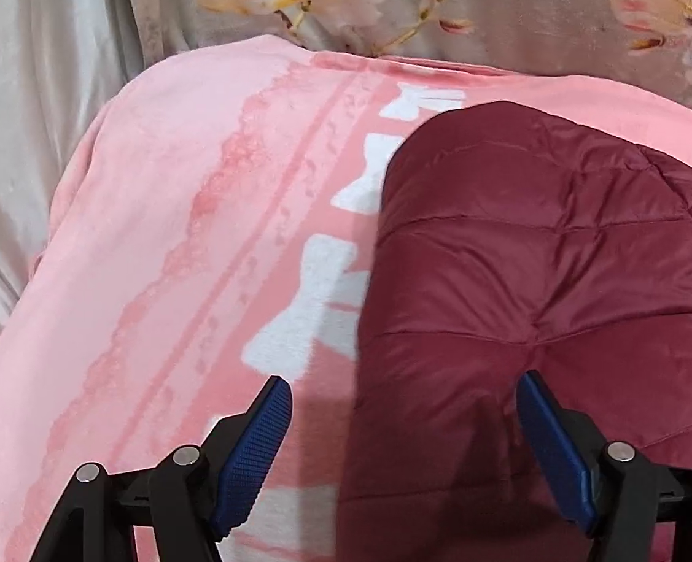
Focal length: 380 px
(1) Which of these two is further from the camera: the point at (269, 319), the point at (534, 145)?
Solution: The point at (269, 319).
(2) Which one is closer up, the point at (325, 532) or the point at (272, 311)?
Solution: The point at (325, 532).
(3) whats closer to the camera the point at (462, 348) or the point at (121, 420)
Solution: The point at (462, 348).
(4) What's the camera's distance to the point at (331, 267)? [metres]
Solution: 0.270 m.
